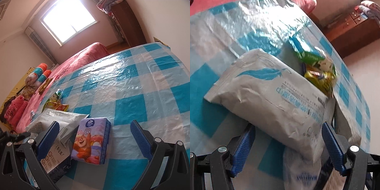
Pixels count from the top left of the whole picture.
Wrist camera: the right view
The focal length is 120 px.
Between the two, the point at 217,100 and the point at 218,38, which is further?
the point at 218,38

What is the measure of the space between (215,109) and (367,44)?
173.8 centimetres

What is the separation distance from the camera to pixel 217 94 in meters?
0.097

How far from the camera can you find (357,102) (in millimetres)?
367

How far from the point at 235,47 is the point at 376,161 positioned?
18.6 centimetres

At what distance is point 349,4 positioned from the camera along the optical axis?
5.448 ft

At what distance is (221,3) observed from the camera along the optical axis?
26.8 centimetres

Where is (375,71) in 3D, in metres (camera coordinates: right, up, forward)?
(0.833, 0.212, 0.894)

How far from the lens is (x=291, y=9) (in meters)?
0.283

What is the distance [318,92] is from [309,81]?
0.103 ft

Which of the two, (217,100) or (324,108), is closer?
(217,100)

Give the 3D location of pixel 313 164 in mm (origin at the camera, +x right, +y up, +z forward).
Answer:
(33, -83, 126)

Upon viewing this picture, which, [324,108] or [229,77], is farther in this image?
[324,108]

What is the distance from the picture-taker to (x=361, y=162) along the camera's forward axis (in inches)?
2.22

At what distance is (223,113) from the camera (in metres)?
0.109

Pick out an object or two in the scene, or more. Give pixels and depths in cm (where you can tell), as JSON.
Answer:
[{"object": "white printed wrapper", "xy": [300, 177], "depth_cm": 11.6}, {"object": "blue-and-white checked table", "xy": [190, 66], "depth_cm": 9.7}, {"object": "green-yellow snack wrapper", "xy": [318, 72]}, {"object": "wooden cabinet", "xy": [357, 30], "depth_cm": 117.1}, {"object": "grey mailer bag", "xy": [270, 98], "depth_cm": 10.9}]

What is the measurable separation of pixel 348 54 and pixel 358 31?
38.2 cm

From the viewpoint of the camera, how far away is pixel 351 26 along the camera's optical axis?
1228 millimetres
